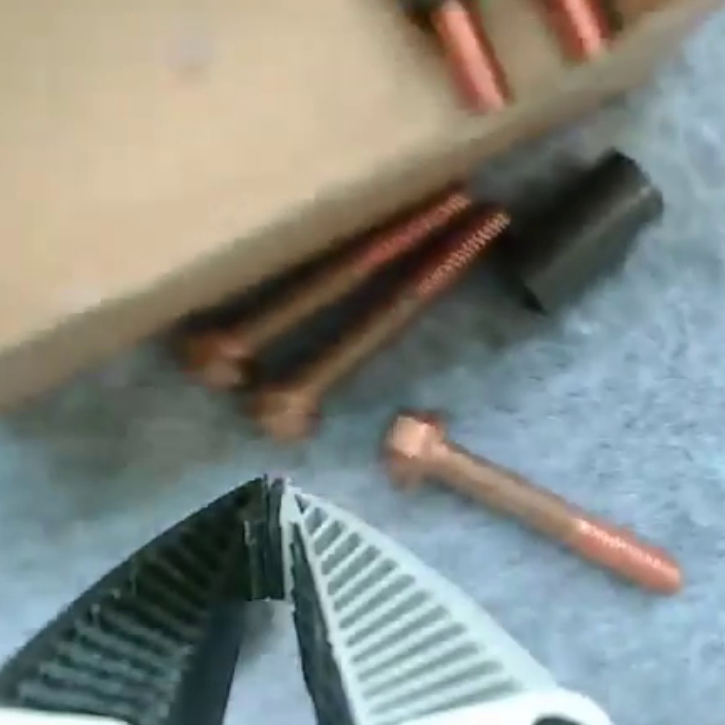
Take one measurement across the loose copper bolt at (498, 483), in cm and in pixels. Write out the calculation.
Physical span ≈ 7.0 cm
Opposite edges: (387, 435), (670, 558)
Span in the image = √((670 − 387)² + (558 − 435)²) = 309 px
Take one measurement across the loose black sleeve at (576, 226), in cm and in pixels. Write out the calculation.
Physical span ≈ 2.1 cm
Opposite edges: (553, 196), (609, 270)
Span in the image = √((609 − 553)² + (270 − 196)²) = 93 px
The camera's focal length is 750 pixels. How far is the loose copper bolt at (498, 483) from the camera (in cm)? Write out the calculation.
Depth = focal length × physical span / span in the image = 750 × 7.0 / 309 = 17.0 cm
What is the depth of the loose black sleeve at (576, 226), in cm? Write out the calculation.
Depth = focal length × physical span / span in the image = 750 × 2.1 / 93 = 16.9 cm
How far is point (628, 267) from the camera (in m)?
0.171
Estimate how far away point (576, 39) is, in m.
0.159
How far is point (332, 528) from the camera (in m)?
0.115
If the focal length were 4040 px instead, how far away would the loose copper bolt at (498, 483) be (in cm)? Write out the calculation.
Depth = focal length × physical span / span in the image = 4040 × 7.0 / 309 = 91.5 cm
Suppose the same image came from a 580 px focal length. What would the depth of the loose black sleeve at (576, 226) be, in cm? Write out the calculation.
Depth = focal length × physical span / span in the image = 580 × 2.1 / 93 = 13.1 cm
